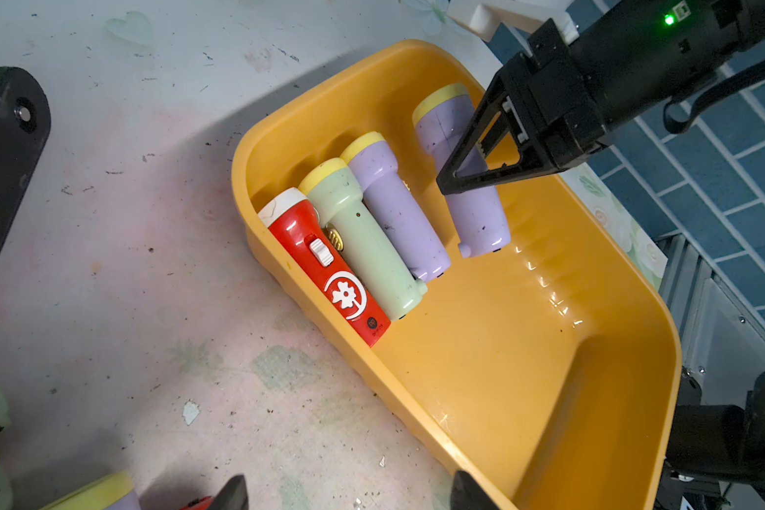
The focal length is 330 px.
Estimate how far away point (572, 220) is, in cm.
30.3
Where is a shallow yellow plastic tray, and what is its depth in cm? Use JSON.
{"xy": [525, 371], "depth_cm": 31.2}
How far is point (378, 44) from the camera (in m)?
0.37
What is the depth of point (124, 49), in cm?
26.0
